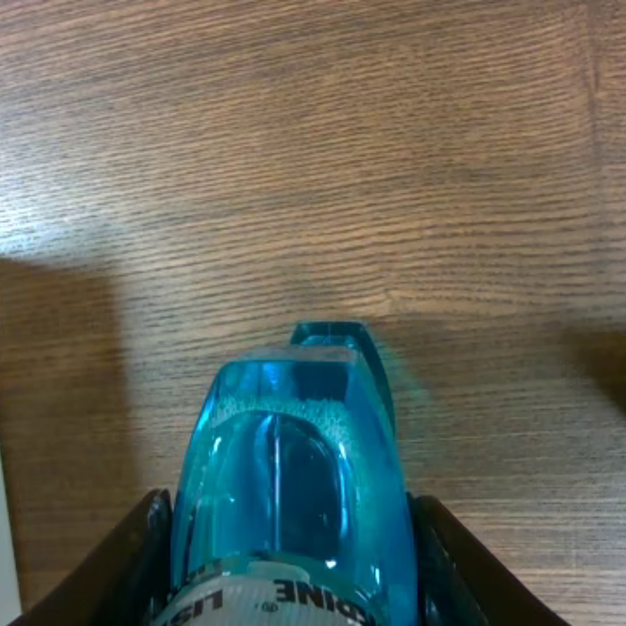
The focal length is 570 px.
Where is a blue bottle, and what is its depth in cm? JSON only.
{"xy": [293, 539], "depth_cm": 7.3}
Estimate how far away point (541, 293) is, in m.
0.198
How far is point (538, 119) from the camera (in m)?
0.197
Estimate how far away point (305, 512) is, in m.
0.075
